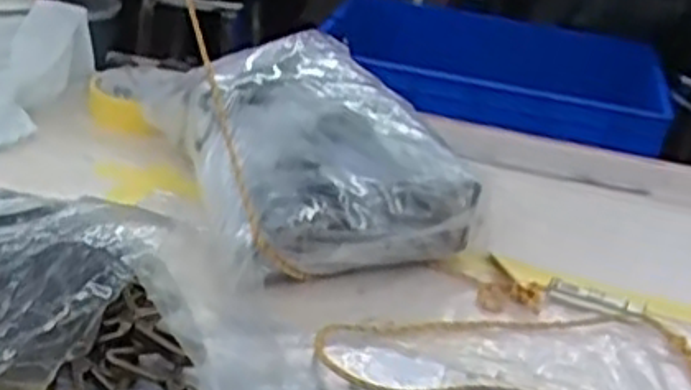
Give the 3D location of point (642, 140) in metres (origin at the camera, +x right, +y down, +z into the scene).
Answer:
(0.680, -0.124, 2.202)

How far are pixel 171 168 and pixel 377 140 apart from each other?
0.182 m

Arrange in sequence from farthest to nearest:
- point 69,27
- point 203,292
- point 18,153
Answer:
1. point 69,27
2. point 18,153
3. point 203,292

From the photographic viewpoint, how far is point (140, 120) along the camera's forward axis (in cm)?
68.9

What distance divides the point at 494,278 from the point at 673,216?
0.684ft

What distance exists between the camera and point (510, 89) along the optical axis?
2.120 metres

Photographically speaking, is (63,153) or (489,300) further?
(63,153)

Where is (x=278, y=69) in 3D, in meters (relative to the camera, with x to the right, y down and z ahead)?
(-0.040, -0.076, 0.576)

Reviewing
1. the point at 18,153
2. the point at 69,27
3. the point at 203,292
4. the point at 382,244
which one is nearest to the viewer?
the point at 203,292

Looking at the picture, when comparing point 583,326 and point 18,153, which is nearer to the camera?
point 583,326

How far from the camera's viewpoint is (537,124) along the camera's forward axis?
2.222 meters

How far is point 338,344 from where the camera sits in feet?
1.545

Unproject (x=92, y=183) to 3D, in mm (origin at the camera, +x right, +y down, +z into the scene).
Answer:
(-169, -8, 629)

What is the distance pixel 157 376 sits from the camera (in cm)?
41.9

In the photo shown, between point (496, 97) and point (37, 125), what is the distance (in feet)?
5.169

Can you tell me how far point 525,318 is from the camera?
1.760 ft

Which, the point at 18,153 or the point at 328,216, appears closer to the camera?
the point at 328,216

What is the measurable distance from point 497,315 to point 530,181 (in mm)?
231

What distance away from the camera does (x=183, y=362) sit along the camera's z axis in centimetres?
41.8

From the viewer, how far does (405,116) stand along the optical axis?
1.895 feet

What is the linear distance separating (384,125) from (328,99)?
0.038 m

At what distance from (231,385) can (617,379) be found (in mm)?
197

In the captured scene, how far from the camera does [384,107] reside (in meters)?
0.574
